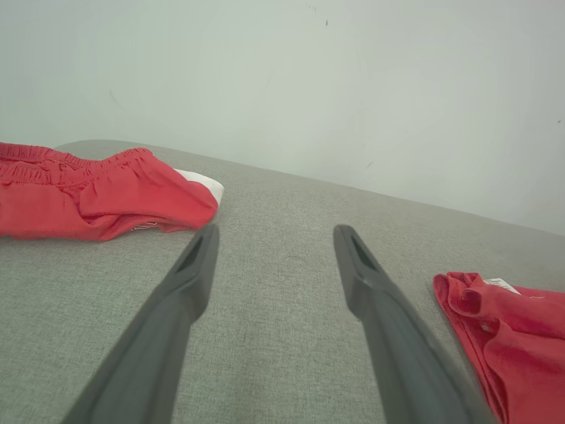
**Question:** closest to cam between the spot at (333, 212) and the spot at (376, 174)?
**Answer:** the spot at (333, 212)

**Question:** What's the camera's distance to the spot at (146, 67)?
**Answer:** 22.0 inches

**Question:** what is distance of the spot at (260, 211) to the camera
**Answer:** 13.3 inches

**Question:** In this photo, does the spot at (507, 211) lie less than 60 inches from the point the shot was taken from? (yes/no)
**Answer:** yes

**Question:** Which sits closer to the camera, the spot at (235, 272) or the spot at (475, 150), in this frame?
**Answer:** the spot at (235, 272)

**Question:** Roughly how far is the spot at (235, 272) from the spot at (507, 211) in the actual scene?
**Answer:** 31.3 inches

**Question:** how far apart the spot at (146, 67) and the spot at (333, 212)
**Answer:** 19.1 inches

